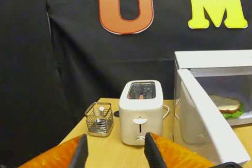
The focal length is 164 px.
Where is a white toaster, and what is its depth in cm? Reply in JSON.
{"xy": [141, 111], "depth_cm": 37.6}
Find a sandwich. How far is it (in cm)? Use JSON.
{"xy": [227, 105], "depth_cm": 41.1}
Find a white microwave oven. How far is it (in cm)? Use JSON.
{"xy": [238, 59], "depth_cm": 41.3}
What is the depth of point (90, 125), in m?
0.469
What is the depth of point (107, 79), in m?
0.797
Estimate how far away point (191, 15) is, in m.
0.689
